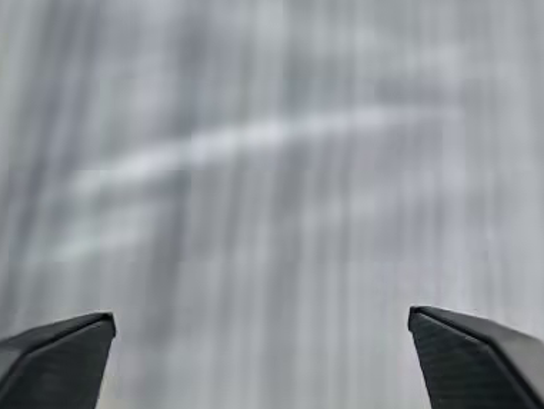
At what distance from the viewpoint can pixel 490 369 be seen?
0.210 feet

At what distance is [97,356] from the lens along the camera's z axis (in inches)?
3.60

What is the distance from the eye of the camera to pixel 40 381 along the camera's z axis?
2.68 inches

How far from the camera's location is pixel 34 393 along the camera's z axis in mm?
66

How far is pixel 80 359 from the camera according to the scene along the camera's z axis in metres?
0.083
